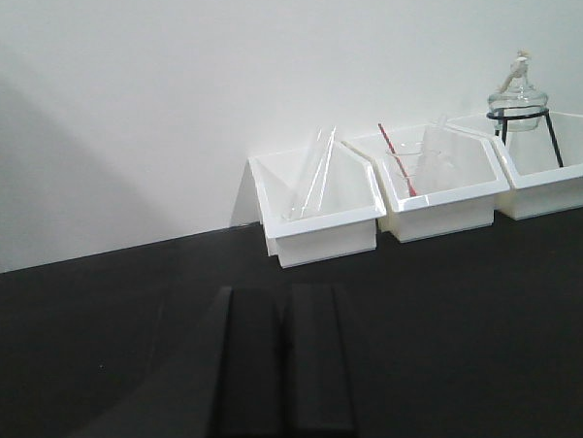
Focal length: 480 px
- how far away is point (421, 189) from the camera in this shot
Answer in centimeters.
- Roughly 76.5 centimeters from the viewpoint.
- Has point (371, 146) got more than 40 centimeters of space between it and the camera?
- yes
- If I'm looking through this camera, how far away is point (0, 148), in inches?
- It's about 28.1 inches away.
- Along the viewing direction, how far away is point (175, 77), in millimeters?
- Estimated at 719 millimeters.
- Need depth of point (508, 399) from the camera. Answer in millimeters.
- About 362 millimeters from the camera.
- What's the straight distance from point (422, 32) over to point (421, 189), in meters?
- They're about 0.252 meters apart.
